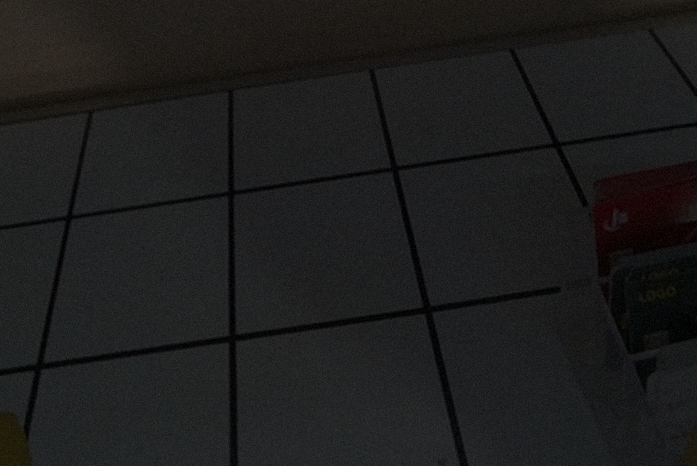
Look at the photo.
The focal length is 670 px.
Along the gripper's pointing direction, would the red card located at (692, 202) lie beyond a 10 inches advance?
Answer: no
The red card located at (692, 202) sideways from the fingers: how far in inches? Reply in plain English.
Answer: My estimate is 5.6 inches right.
